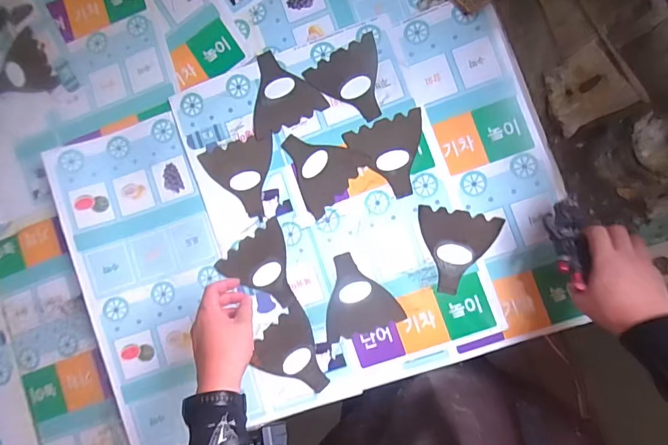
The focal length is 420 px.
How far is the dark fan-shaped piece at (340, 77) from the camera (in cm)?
63.9
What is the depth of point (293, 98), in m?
0.646
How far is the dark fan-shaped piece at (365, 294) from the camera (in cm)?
62.3
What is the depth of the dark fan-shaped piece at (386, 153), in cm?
62.6
